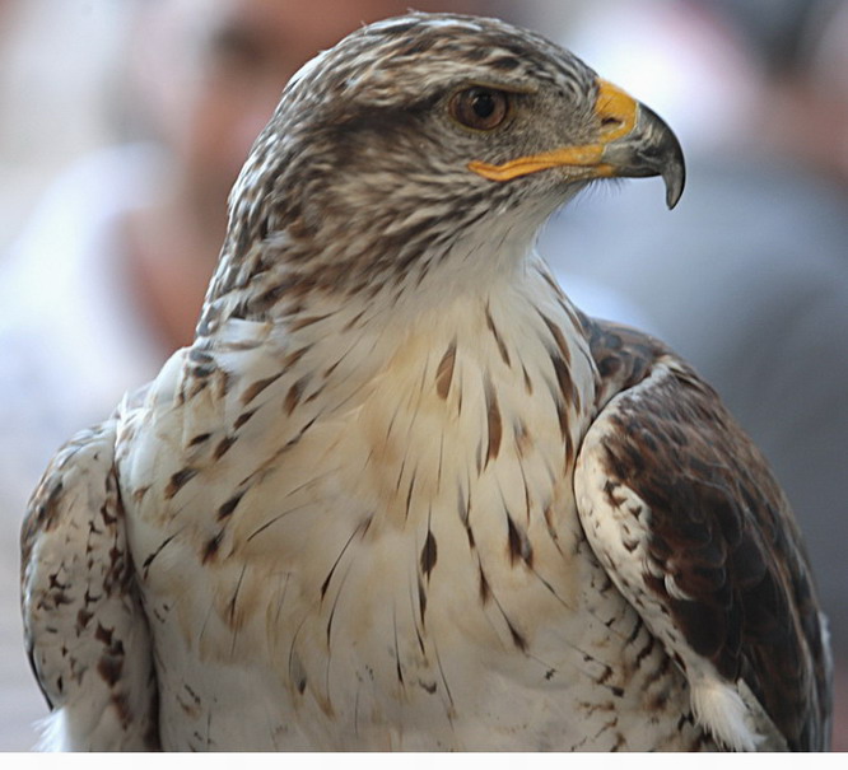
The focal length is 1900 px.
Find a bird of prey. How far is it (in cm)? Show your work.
Position in the image: (424, 460)
Edge pixels: (367, 746), (507, 27)
Apparent size = √((507 - 367)² + (746 - 27)²) = 733 px
True size ≈ 18.0 cm
Distance from the camera = focal length · true size / apparent size = 1900 · 18.0 / 733 = 46.7 cm
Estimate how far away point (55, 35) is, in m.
0.571
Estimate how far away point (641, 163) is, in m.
0.433
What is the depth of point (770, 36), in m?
0.568
